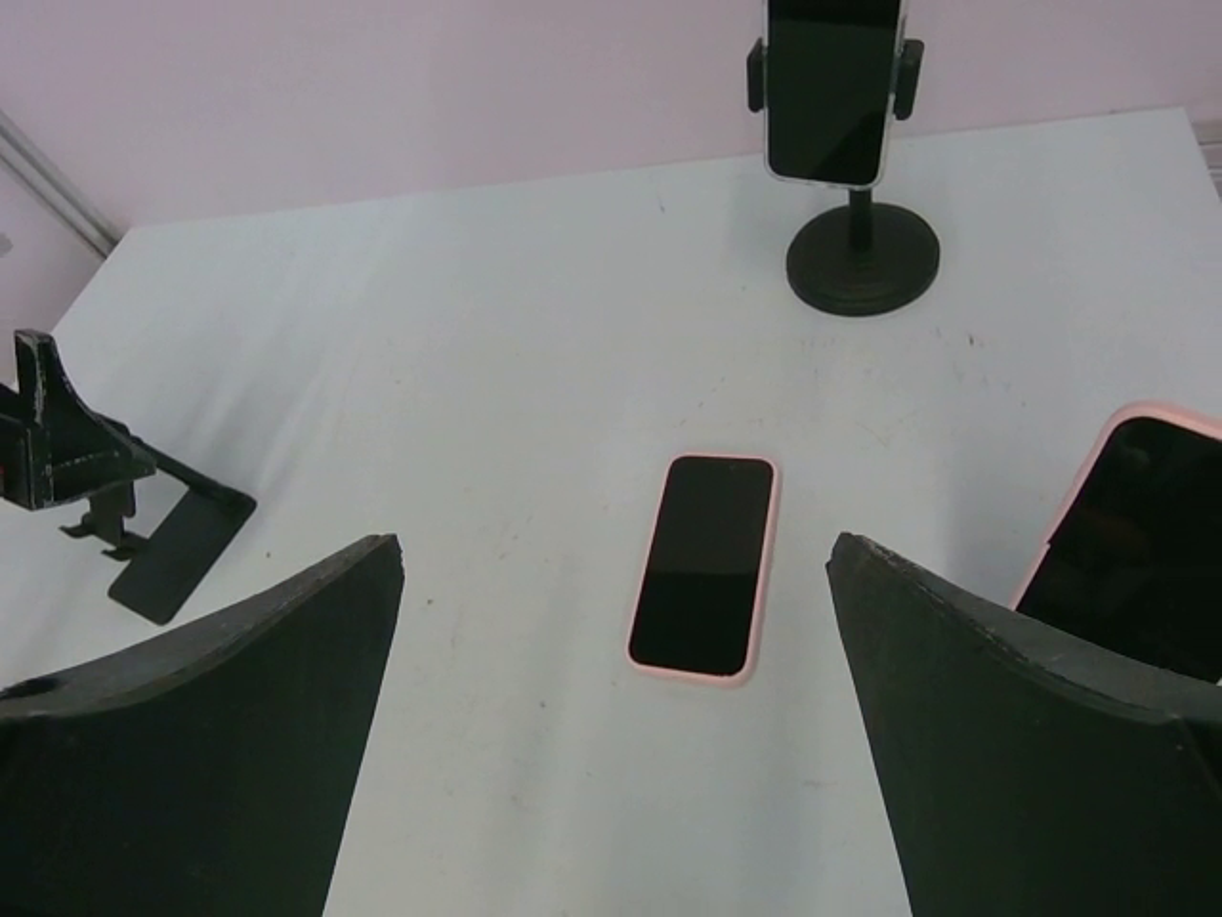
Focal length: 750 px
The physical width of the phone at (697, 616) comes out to 7.3 cm.
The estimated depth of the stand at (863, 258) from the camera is 55.4 cm.
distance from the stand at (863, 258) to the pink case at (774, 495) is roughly 20.9 cm
